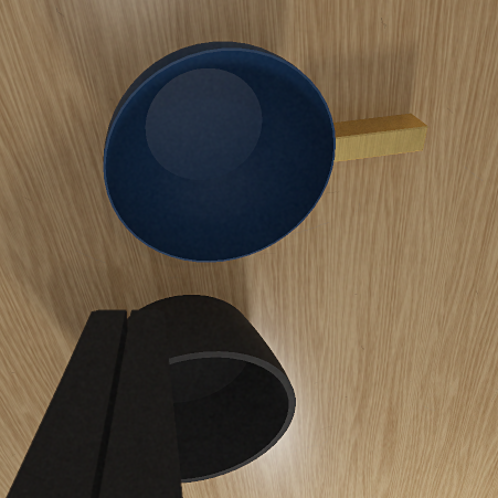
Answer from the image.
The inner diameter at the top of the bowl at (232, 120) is 11 cm.
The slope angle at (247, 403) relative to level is 77 deg.
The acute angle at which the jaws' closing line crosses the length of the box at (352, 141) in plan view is 4 deg.
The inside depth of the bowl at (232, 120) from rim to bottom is 5 cm.
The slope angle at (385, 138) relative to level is 2 deg.
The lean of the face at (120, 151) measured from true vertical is 30 deg.
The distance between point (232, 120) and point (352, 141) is 7 cm.
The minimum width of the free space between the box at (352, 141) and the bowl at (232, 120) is 1 cm.
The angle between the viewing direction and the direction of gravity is 39 deg.
